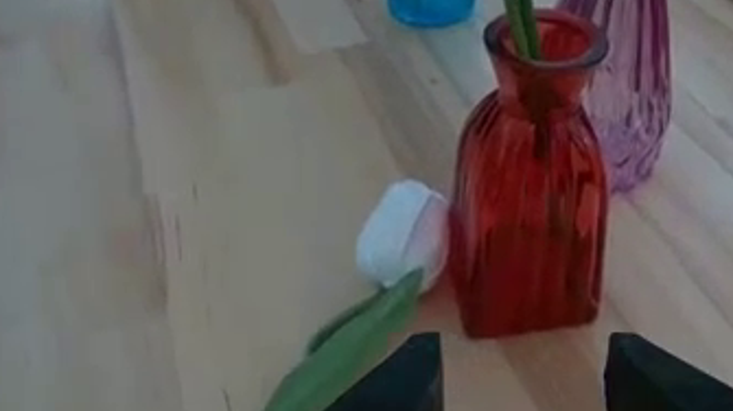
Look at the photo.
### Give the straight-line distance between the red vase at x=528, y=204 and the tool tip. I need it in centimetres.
~12.9cm

